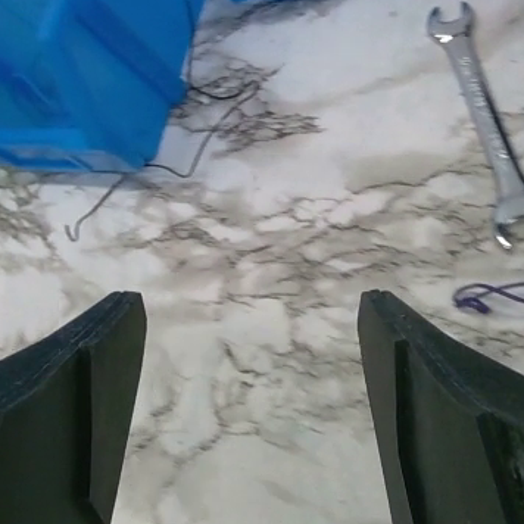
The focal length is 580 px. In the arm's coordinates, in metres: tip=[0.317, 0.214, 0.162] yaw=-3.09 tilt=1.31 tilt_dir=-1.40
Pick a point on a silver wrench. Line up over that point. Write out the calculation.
Silver wrench: at (487, 124)
Where the gripper would land: (396, 381)
Offset right in the picture ≈ 0.060 m
Offset up in the picture ≈ 0.120 m
Picture right, in the arm's axes = (cos(yaw), sin(yaw)) = (cos(-3.09), sin(-3.09)) = (-0.999, -0.052)
Picture up, in the arm's axes = (-sin(yaw), cos(yaw)) = (0.052, -0.999)
Move = offset right · picture right + offset up · picture up = 0.060 · (-0.999, -0.052) + 0.120 · (0.052, -0.999) = (-0.054, -0.123) m
Goal = tip + move = (0.317, 0.214) + (-0.054, -0.123) = (0.263, 0.091) m
Distance to move = √((-0.054)² + (-0.123)²) = 0.134 m
Lined up before moving (within 0.02 m)? 0.134 ≥ 0.02, so no
